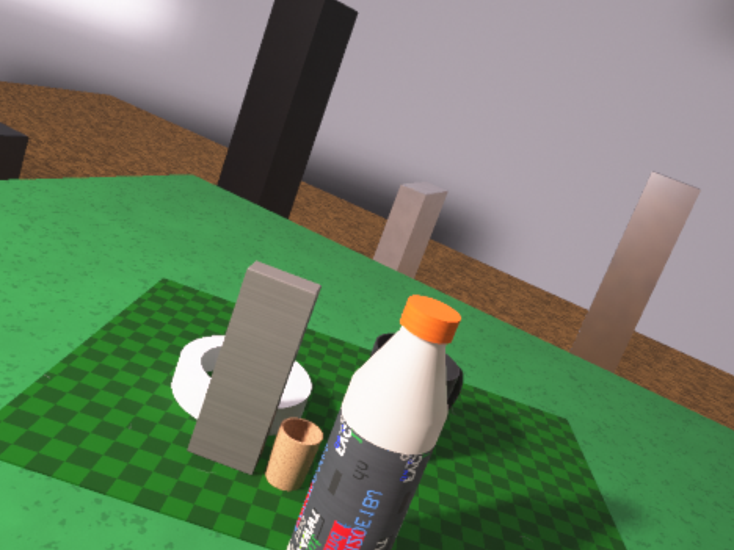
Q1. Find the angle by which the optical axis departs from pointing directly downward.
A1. 73°

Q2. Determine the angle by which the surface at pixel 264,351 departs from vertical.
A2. 0°

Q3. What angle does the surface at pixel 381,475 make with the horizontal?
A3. 90°

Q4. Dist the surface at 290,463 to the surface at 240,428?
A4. 4 cm

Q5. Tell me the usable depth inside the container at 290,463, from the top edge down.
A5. 3 cm

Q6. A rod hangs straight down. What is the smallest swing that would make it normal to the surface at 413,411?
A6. 67°

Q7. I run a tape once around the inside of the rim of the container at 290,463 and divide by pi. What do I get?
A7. 3 cm

